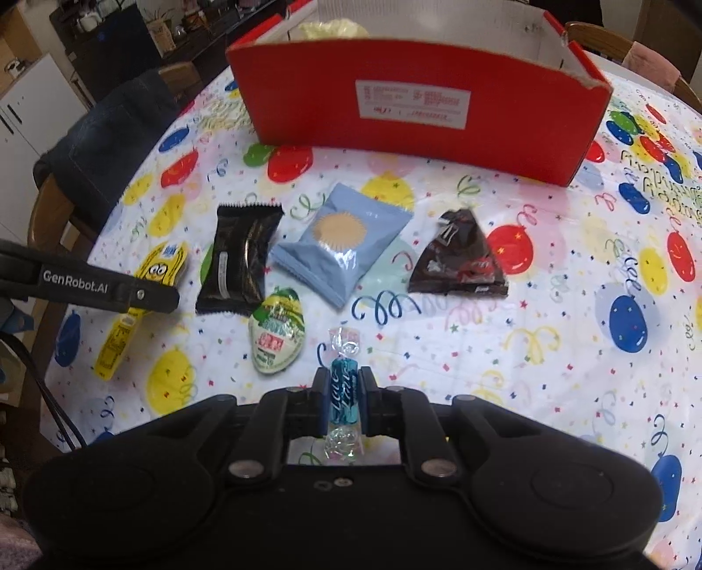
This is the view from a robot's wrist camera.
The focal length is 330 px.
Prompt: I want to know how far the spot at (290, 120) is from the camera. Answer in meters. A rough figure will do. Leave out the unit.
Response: 0.24

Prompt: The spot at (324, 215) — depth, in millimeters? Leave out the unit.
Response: 221

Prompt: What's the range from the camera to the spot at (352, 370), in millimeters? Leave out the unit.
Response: 141

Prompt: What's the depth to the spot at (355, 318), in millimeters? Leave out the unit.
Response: 200

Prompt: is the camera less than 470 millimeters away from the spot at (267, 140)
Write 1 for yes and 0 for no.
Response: 1

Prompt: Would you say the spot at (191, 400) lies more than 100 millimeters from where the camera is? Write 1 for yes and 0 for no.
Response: 1

